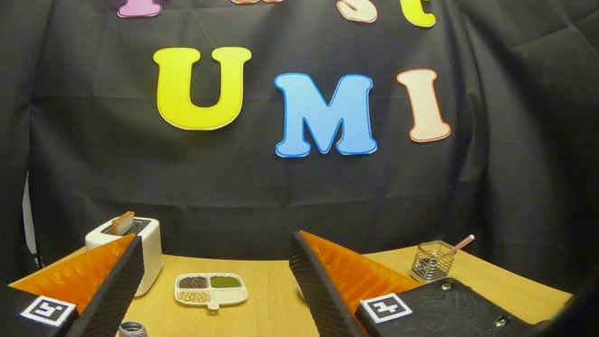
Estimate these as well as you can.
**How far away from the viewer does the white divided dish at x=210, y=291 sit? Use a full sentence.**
Seen from the camera, the white divided dish at x=210, y=291 lies at a depth of 59.4 centimeters.

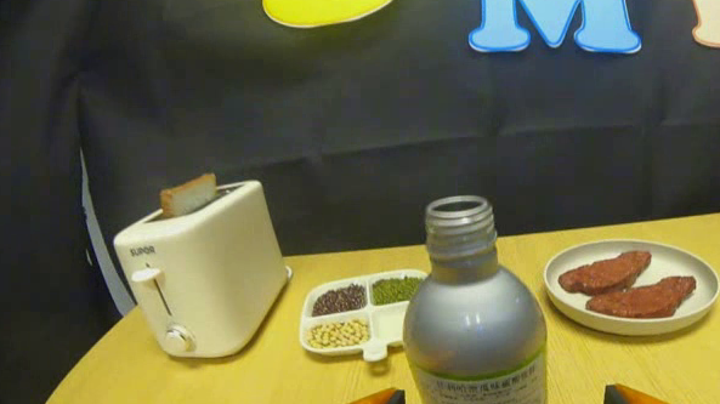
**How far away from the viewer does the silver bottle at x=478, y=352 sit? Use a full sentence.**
Seen from the camera, the silver bottle at x=478, y=352 lies at a depth of 12.5 centimeters.

